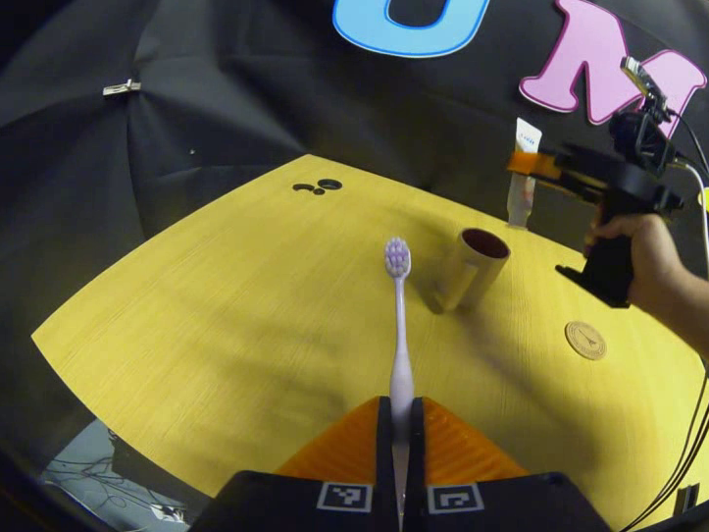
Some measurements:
The z-distance from the camera to the yellow wood-grain desktop near (220, 316) is 33 cm.
The distance from the camera to the round brown cork coaster near (585, 340) is 39 cm.
Between the spot at pixel (200, 364) and the spot at pixel (416, 147), the one closer to the camera is the spot at pixel (200, 364).
The distance from the camera to the spot at pixel (645, 348) is 38 cm.
The direct distance between the yellow wood-grain desktop near (220, 316) and the spot at pixel (200, 364) works out to 7 cm.
The actual distance between the spot at pixel (529, 82) and the round brown cork coaster near (585, 340) is close to 51 cm.
Of the spot at pixel (362, 447) and the spot at pixel (529, 82), the shallower in depth is the spot at pixel (362, 447).
The spot at pixel (514, 297) has a depth from the camera of 45 cm.
